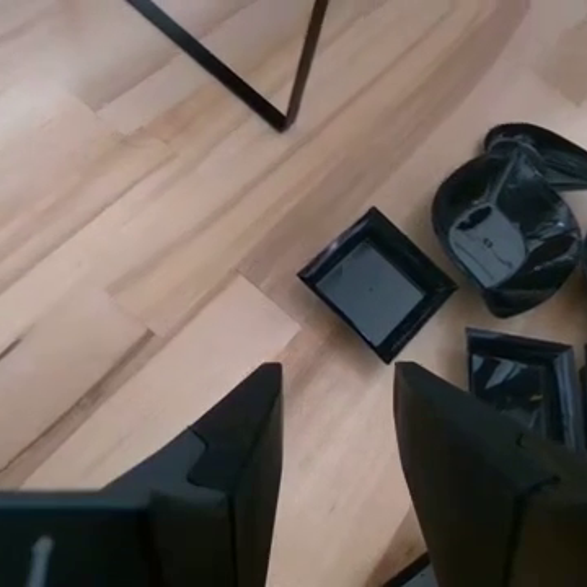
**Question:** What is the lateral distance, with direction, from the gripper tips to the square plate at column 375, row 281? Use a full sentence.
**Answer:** Taken left-right from the claw, the square plate at column 375, row 281 is located 3.2cm to the right.

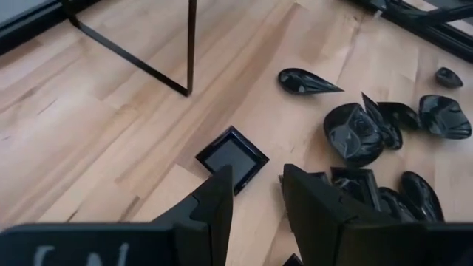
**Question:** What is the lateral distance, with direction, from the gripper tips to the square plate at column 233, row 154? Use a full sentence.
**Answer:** Taken left-right from the claw, the square plate at column 233, row 154 is located 1.7cm to the left.

